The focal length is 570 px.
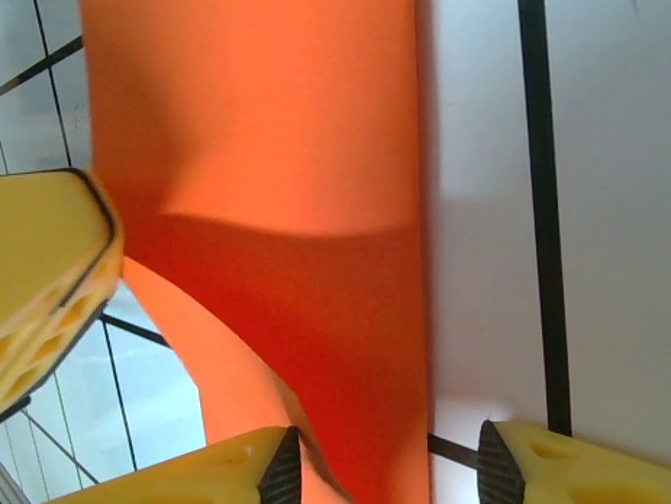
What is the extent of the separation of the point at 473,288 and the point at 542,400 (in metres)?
0.02

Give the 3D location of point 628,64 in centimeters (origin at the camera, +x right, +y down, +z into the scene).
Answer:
(3.6, -2.3, 6.6)

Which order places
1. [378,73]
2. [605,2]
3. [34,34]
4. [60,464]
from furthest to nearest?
[60,464], [34,34], [378,73], [605,2]

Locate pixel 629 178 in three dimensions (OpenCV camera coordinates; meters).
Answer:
(0.037, -0.009, 0.069)

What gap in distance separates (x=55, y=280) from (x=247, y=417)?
7.3cm

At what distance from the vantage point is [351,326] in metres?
0.11

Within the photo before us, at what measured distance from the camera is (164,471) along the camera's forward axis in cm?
7.6

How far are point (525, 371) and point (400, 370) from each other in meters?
0.03

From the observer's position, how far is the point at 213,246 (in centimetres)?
13.5

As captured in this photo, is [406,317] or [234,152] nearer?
[406,317]

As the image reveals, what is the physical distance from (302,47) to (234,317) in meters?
0.06

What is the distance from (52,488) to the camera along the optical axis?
405 mm

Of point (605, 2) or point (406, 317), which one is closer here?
point (605, 2)

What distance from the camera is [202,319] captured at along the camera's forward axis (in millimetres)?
160

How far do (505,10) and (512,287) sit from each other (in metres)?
0.04

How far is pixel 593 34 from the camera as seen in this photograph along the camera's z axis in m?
0.07

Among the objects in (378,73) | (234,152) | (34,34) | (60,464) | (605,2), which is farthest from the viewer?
(60,464)

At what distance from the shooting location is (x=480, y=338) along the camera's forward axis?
0.09 meters

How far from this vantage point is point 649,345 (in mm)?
72

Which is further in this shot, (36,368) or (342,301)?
(36,368)

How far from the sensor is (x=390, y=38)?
91 millimetres

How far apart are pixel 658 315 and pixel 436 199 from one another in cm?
3.8

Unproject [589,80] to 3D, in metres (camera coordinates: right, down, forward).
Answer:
(0.032, -0.022, 0.070)
